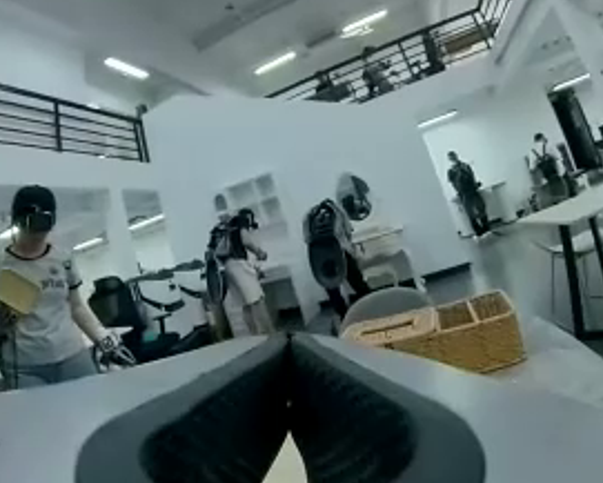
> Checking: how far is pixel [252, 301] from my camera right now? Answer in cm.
around 328.0cm
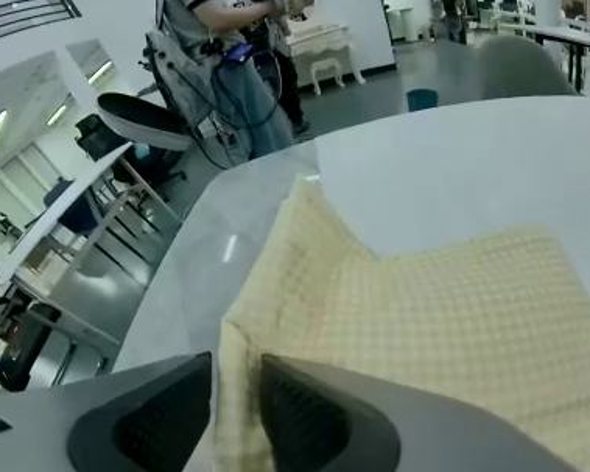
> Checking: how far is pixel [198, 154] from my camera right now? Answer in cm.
around 275.9cm
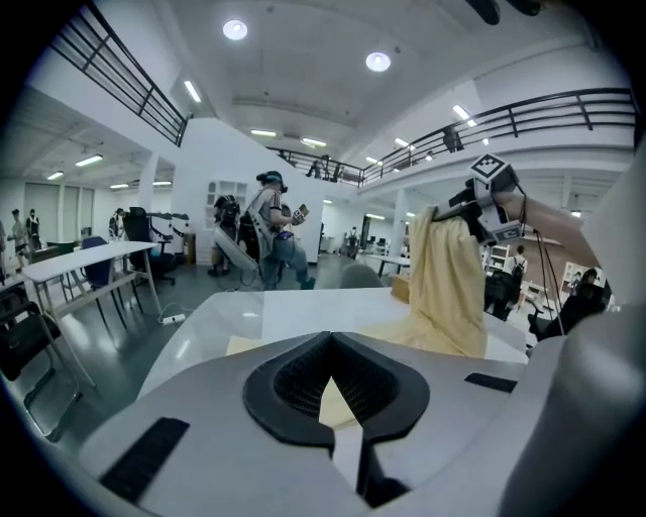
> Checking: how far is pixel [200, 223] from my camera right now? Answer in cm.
around 289.4cm
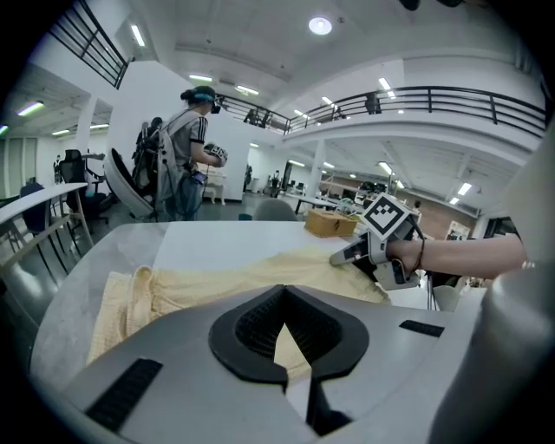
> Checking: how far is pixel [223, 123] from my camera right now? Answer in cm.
around 281.5cm
